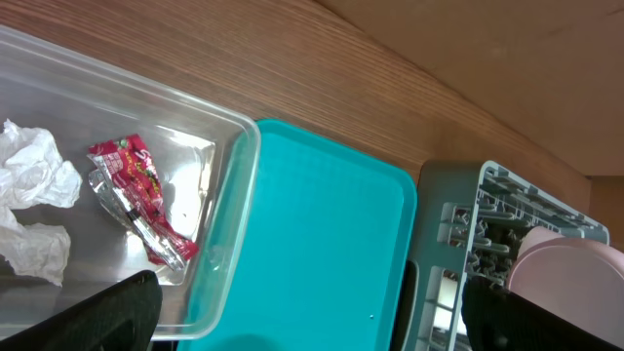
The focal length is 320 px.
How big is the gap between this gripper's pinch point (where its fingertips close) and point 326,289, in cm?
36.2

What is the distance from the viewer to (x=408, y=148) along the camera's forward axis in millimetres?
529

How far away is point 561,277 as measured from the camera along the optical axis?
1.362 ft

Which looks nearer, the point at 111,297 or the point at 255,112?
the point at 111,297

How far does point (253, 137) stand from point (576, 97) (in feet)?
1.80

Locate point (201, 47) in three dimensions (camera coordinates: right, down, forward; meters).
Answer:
(-0.127, -0.147, 0.358)

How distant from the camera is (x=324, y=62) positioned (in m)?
0.44

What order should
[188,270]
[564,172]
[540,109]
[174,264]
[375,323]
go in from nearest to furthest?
1. [174,264]
2. [188,270]
3. [375,323]
4. [540,109]
5. [564,172]

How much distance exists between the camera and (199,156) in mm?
349

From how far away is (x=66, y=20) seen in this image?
0.30 metres

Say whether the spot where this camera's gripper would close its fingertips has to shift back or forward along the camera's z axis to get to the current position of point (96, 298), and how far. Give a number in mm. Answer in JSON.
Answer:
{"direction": "back", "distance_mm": 23}

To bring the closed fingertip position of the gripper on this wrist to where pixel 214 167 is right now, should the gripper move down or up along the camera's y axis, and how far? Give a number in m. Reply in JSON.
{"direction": "up", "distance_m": 0.044}

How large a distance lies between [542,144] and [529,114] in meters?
0.18

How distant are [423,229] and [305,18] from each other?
359 millimetres

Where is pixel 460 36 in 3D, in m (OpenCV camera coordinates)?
(0.205, -0.193, 0.435)

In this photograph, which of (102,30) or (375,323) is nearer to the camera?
(102,30)

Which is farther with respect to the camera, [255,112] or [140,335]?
[255,112]

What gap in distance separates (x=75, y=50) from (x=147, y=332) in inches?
12.70

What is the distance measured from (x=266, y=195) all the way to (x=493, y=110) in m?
0.50

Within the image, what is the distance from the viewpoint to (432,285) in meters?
0.46

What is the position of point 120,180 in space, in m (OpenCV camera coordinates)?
(-0.171, 0.004, 0.279)

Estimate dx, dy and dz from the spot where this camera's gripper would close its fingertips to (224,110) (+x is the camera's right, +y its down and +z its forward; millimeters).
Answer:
(-72, -88, 167)

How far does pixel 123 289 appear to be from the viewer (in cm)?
7.8

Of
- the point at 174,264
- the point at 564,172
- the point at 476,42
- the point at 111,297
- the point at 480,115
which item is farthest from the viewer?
the point at 564,172

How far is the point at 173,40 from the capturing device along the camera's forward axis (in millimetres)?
344

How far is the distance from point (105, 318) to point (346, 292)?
0.42 metres

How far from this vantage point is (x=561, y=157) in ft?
2.58
